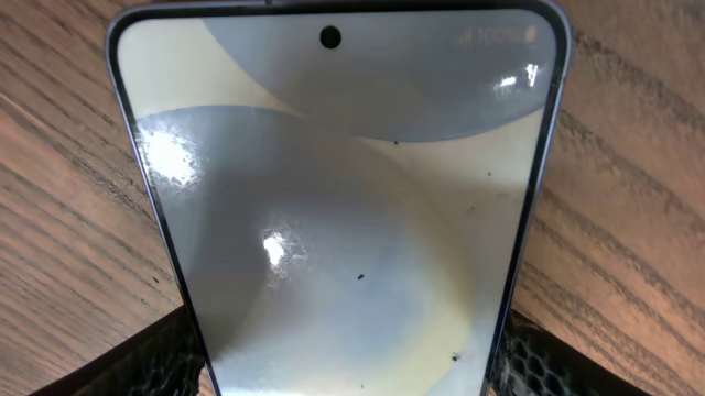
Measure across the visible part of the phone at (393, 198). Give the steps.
True span ≈ 7.3 cm
Edges: (151, 200), (534, 197)
Span in pixels = √((534 − 151)² + (200 − 197)²) = 383 px
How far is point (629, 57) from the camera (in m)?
0.067
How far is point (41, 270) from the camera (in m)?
0.091
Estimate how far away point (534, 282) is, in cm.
9.1
